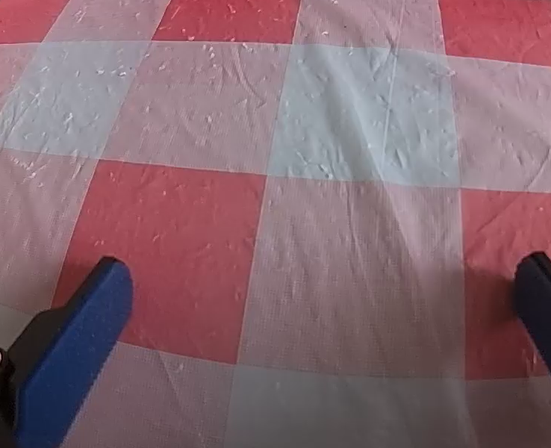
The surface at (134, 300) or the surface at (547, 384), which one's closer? Closer: the surface at (547, 384)
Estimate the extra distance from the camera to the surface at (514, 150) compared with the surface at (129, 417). About 0.8 in further away.
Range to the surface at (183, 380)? Its depth is about 4.3 in.
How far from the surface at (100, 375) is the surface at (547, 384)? About 4.5 in, straight-line.
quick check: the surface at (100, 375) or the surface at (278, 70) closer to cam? The surface at (100, 375) is nearer the lens.
